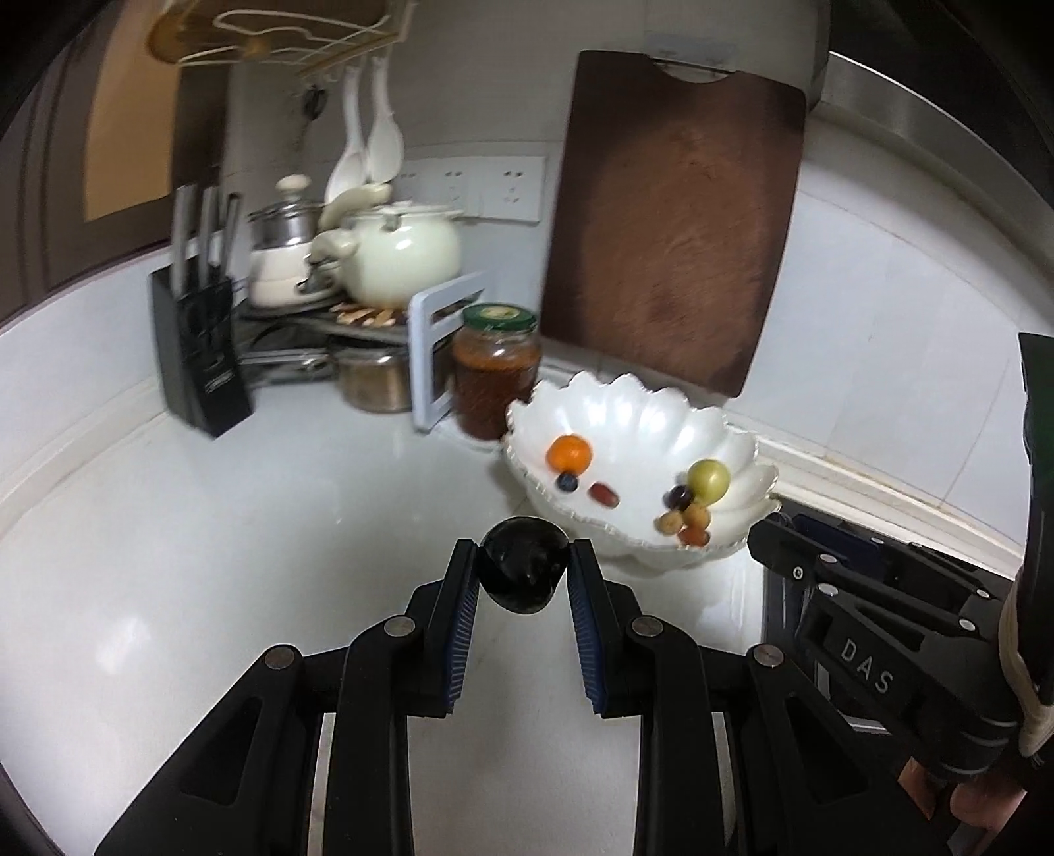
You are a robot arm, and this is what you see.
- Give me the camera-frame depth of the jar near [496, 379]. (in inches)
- 16.5 inches.
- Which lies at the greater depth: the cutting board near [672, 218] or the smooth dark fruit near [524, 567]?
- The cutting board.
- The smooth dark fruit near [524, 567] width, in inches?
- 1.0 inches.
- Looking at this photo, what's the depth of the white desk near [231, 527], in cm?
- 31.6 centimetres.
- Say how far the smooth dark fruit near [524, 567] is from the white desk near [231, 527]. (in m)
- 0.354 metres.
